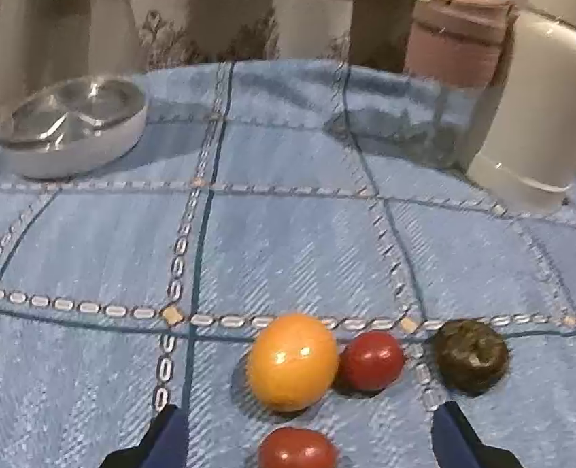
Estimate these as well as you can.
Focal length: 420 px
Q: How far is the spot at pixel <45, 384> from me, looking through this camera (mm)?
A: 164
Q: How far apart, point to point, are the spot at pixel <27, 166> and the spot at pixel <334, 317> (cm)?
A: 28.2
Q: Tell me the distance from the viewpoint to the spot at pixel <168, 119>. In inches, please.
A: 16.0
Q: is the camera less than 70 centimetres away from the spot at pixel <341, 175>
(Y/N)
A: Y
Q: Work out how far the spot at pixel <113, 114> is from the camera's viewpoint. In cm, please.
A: 34.0
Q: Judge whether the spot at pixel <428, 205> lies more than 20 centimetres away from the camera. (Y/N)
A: Y
